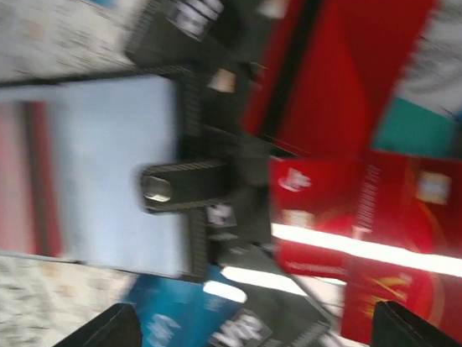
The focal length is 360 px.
If this camera image were flipped horizontally once, which side of the large blue VIP card at (183, 308) would the red VIP card at (439, 204) be on: right or left?
left
A gripper heading camera-left to come level with the red VIP card at (439, 204) halts here. Which error is this, overshot or stopped short?
overshot
